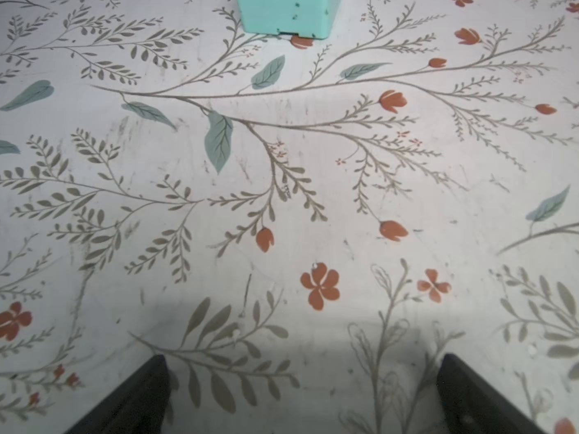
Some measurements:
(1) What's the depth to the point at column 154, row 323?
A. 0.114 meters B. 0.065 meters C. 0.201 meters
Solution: A
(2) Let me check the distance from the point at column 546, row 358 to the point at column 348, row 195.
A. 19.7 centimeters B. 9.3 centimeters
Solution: B
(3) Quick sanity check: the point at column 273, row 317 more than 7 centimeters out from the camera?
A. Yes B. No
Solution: A
